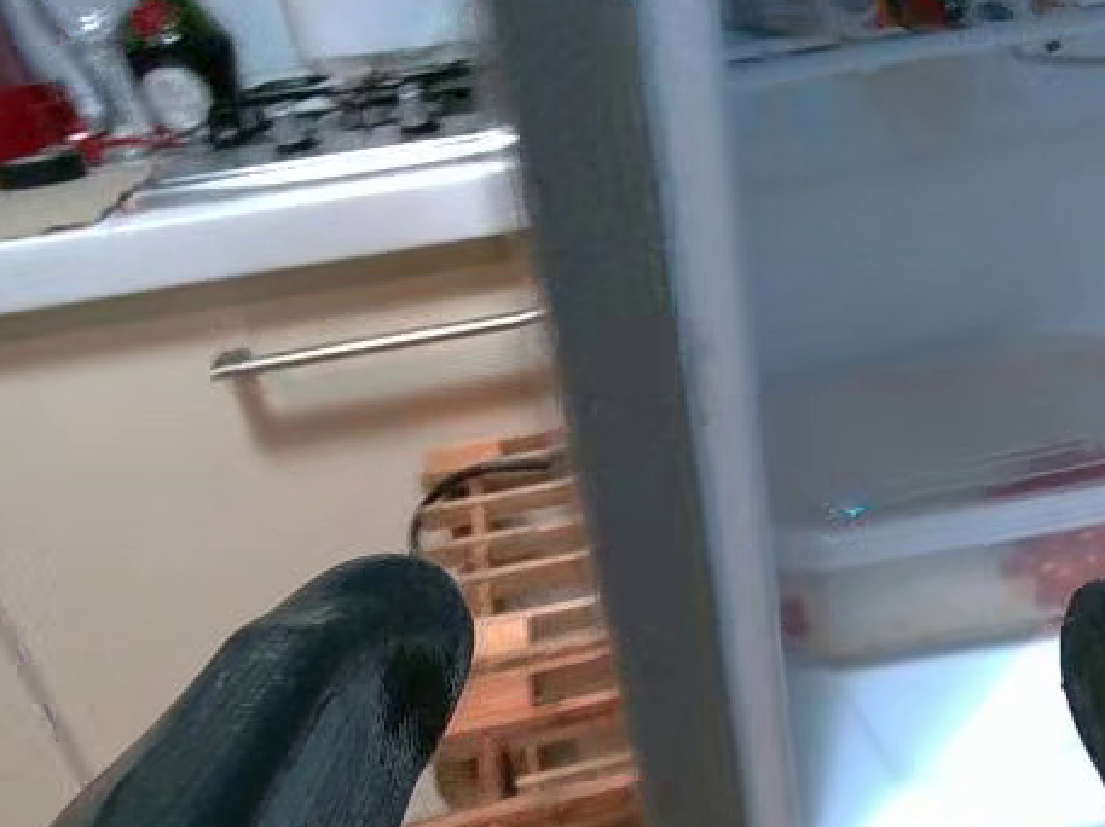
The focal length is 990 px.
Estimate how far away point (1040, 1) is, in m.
0.27
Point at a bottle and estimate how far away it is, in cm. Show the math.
Location: (177, 49)
Opposite edges: (126, 52), (208, 16)
Size in the image = sqrt((208 - 126)^2 + (52 - 16)^2) = 90 px
Physical size ≈ 7.9 cm
Depth = focal length * physical size / size in the image = 990 * 7.9 / 90 = 86.9 cm
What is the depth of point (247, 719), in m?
0.07
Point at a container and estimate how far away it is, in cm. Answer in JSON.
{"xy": [956, 487], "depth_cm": 30.7}
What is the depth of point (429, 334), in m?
0.58
